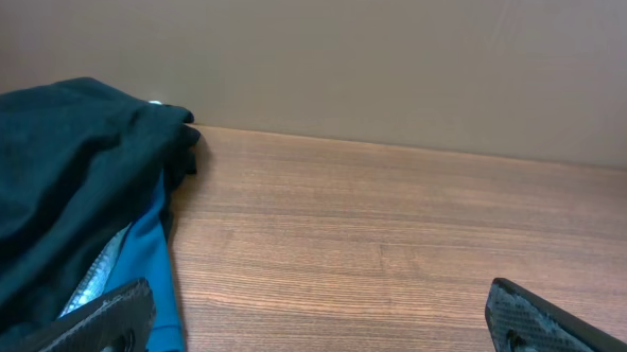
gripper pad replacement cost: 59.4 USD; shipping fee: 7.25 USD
**Question:** Assess if point column 140, row 257 is at a larger distance from the camera than point column 158, row 99. Return a boolean.
**Answer:** False

**Question:** Find out if the point at column 56, row 183 is farther than 60 centimeters from the camera
Return a boolean.
**Answer:** False

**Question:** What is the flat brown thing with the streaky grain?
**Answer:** It is a wooden or wood-look tabletop.

**Question:** Find the distance between the point at column 153, row 268 and the camera.
**Answer:** 30.1 centimeters.

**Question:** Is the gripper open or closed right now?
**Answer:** The gripper is open, with its two fingers wide apart.

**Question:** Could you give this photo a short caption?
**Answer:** Dark fabric on a wooden tabletop

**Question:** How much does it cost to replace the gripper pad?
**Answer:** 59.4 USD

